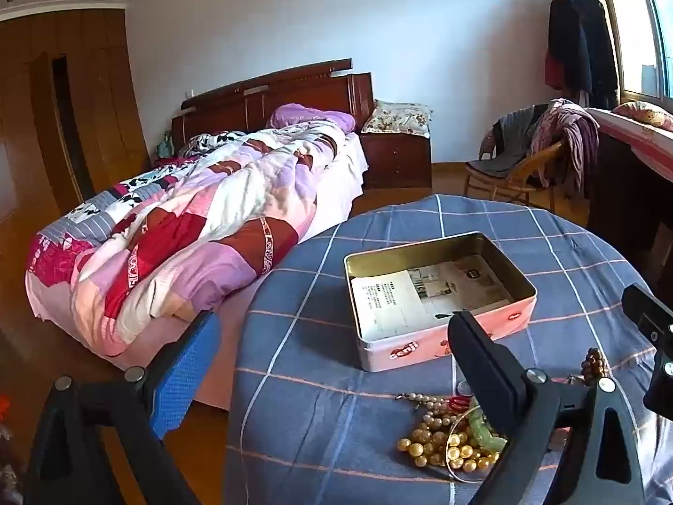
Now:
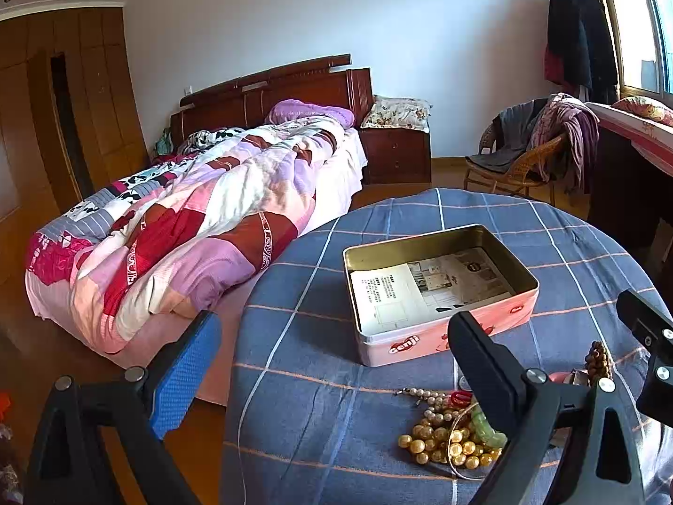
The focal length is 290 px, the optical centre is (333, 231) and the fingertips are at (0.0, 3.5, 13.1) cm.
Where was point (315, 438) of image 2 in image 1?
[316, 441]
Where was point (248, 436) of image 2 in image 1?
[250, 440]
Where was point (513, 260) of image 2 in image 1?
[512, 268]
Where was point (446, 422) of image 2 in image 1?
[444, 426]
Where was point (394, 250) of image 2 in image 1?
[395, 257]
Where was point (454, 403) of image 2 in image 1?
[452, 408]
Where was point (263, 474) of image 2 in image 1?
[265, 477]
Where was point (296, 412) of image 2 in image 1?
[298, 417]
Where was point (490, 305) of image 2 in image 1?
[488, 312]
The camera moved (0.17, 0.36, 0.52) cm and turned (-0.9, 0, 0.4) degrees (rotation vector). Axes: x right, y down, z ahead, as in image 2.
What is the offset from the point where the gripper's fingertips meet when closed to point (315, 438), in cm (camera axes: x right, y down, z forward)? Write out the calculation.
Match in image 1: (316, 441)
Lens distortion: too large to triangulate
Depth by eye: about 18.6 cm
Right of the camera: about -1.4 cm
Down from the camera: about 16.3 cm
Offset = (right, down, depth) - fingertips = (-1.4, 16.3, 18.6) - (0.0, 3.5, 13.1) = (-1.4, 12.8, 5.5) cm
Is that point where the fingertips would close? no
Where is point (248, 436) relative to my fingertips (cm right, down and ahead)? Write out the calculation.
Match in image 1: (250, 440)
Lens distortion: too large to triangulate
Depth by eye: about 18.8 cm
Right of the camera: about -7.1 cm
Down from the camera: about 17.0 cm
Offset = (right, down, depth) - fingertips = (-7.1, 17.0, 18.8) - (0.0, 3.5, 13.1) = (-7.1, 13.5, 5.7) cm
Is that point where the fingertips would close? no
